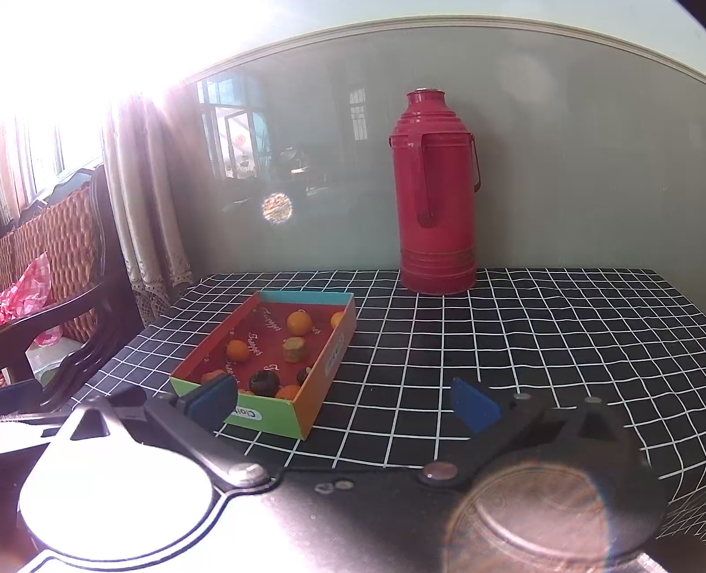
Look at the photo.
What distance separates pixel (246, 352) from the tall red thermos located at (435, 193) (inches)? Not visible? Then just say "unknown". Roughly 14.5 inches
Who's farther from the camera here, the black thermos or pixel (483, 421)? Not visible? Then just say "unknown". unknown
